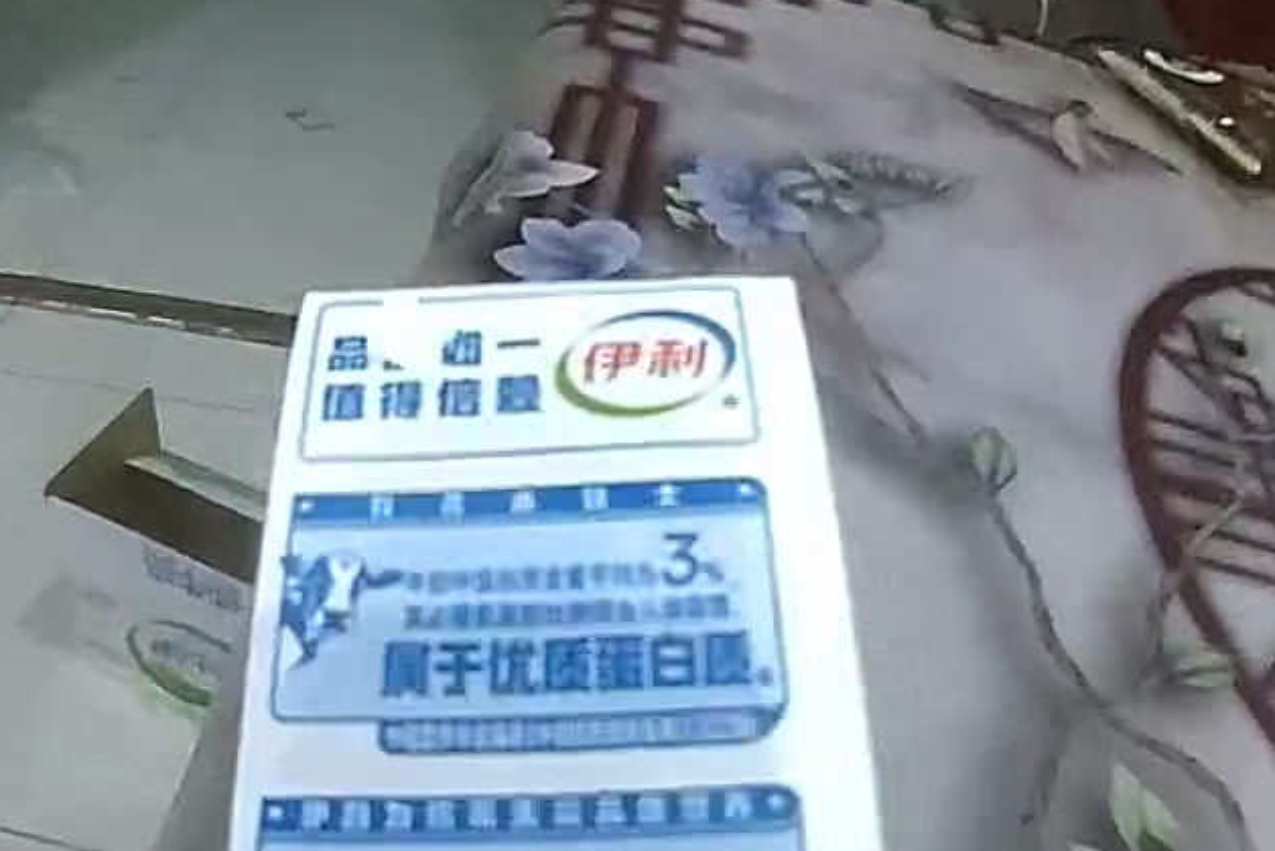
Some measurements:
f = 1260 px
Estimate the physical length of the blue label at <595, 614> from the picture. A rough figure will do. 4 cm
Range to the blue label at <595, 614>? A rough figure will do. 10 cm
